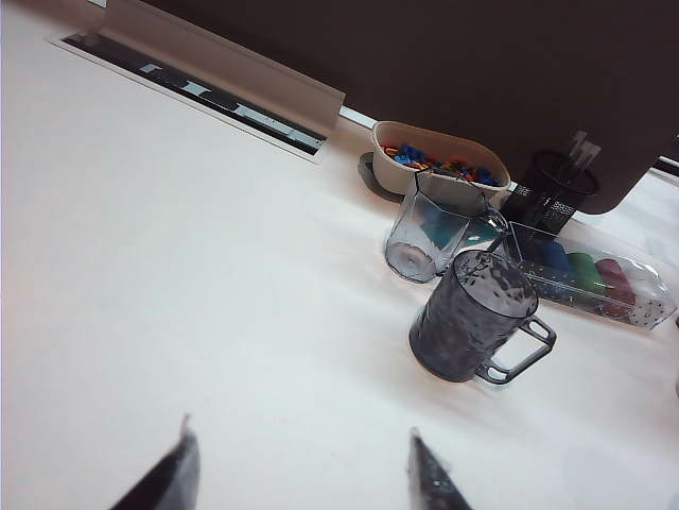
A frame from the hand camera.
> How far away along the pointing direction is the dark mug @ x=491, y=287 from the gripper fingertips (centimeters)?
30.4
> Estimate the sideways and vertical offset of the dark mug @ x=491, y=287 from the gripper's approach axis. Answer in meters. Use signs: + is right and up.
0.137, -0.177
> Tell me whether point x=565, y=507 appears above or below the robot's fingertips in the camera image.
below
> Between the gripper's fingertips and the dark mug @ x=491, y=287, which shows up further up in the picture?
the dark mug @ x=491, y=287
